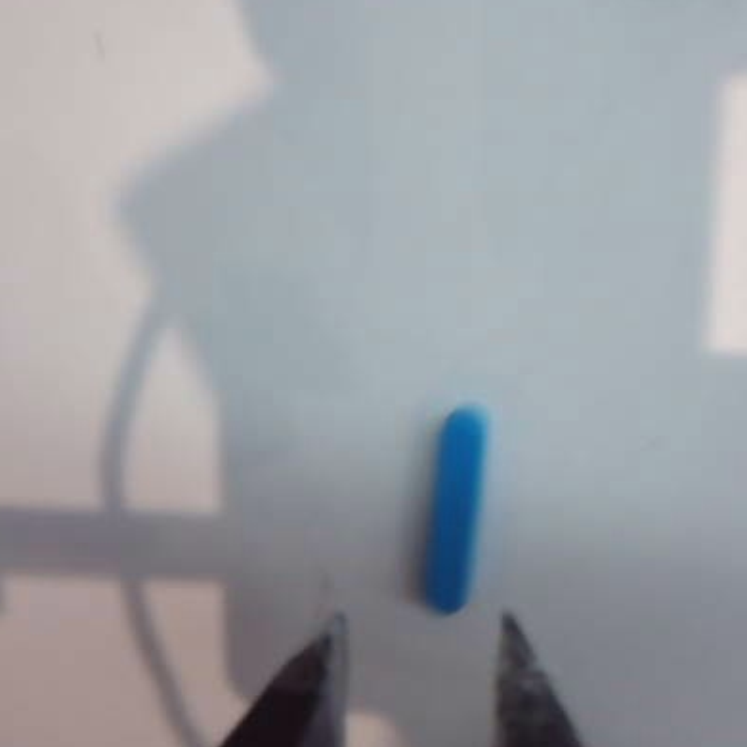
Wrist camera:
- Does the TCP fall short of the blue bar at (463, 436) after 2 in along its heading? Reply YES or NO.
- NO
